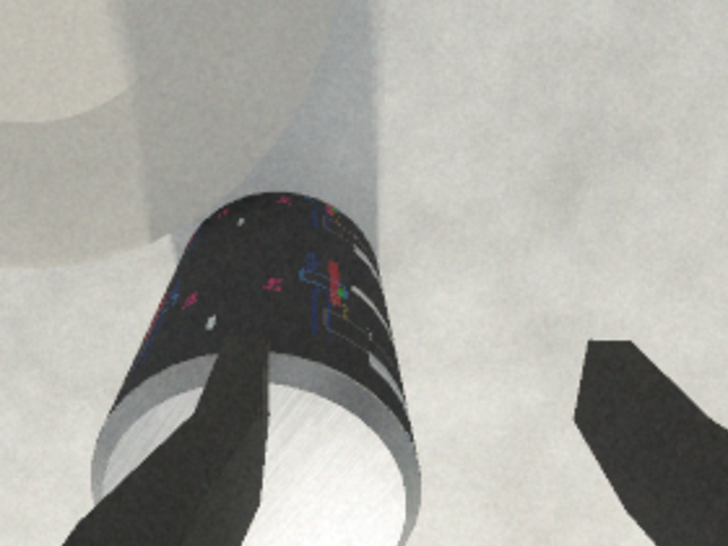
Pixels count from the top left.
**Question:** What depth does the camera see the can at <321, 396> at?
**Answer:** 132 mm

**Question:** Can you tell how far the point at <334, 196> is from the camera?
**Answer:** 229 mm

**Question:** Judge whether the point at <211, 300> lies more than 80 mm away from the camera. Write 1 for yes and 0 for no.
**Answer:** 1

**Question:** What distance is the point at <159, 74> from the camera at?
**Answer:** 201 mm

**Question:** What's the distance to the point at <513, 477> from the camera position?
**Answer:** 290 mm

